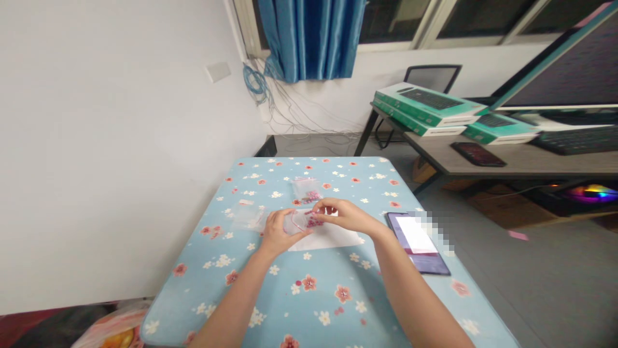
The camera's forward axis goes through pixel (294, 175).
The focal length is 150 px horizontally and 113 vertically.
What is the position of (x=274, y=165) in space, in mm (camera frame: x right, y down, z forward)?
(-77, -49, 587)

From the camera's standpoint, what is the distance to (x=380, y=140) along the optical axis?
1.967 meters

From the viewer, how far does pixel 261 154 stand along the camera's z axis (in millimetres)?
1283

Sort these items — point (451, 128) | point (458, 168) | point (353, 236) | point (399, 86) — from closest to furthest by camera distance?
point (353, 236)
point (458, 168)
point (451, 128)
point (399, 86)

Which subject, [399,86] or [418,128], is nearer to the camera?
[418,128]

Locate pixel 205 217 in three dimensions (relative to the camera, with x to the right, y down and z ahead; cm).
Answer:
(-24.9, 15.8, 42.8)

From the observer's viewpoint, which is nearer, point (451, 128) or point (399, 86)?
point (451, 128)

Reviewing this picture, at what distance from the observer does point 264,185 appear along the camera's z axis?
51.3 centimetres

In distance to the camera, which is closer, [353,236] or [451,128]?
[353,236]

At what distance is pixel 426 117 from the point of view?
1.970 ft

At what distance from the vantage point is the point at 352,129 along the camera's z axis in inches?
82.33

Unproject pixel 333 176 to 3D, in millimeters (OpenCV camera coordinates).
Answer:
(132, 5, 530)

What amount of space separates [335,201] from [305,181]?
0.624 feet

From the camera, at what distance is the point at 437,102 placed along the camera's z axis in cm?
61.1

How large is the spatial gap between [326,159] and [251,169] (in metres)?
0.293

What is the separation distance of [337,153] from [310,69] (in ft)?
3.368

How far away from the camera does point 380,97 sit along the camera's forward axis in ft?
2.765

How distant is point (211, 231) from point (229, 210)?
0.251ft

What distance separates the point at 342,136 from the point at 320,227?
190.7 cm

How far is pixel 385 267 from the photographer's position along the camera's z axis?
250mm

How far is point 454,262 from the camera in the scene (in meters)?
0.307

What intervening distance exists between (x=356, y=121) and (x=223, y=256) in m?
2.221

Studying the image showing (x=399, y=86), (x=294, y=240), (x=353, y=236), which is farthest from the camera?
(x=399, y=86)
